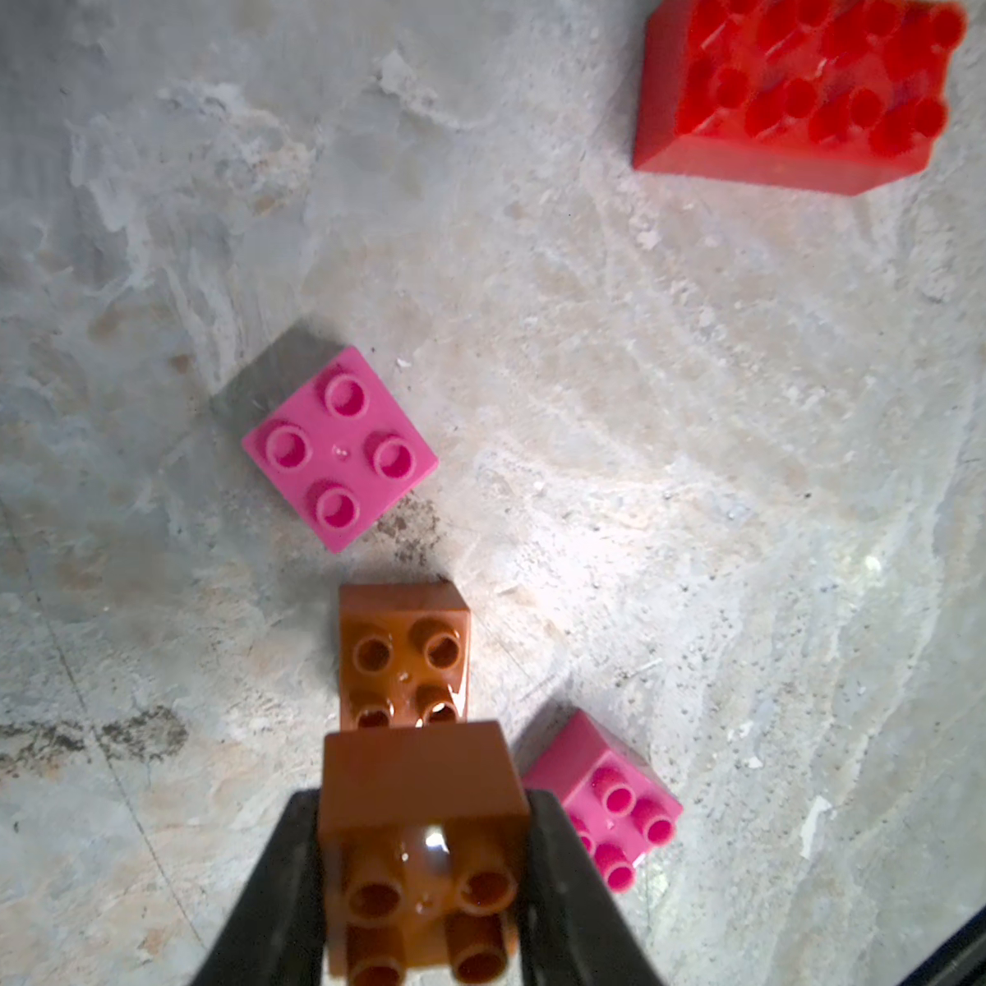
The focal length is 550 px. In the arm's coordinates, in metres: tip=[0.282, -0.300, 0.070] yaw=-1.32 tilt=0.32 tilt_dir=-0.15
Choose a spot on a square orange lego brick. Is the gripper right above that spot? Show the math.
Square orange lego brick: pixel (426, 845)
Where the gripper would land: (418, 814)
Error right in the picture ~ 0.000 m
Error up in the picture ~ 0.007 m, after correcting for the viewing angle (in raw pixels, the point is below the landing spot)
Picture right, in the arm's axes = (cos(yaw), sin(yaw)) = (cos(-1.32), sin(-1.32)) = (0.248, -0.969)
Picture up, in the arm's axes = (-sin(yaw), cos(yaw)) = (0.969, 0.248)
Move = error right * picture right + error up * picture up = 0.000 * (0.248, -0.969) + 0.007 * (0.969, 0.248) = (0.007, 0.002) m
Target = tip + move = (0.282, -0.300) + (0.007, 0.002) = (0.289, -0.298) m
Length of the move = sqrt(0.007**2 + 0.002**2) = 0.007 m
Lined up (within 0.02 m)? 0.007 < 0.02, so yes
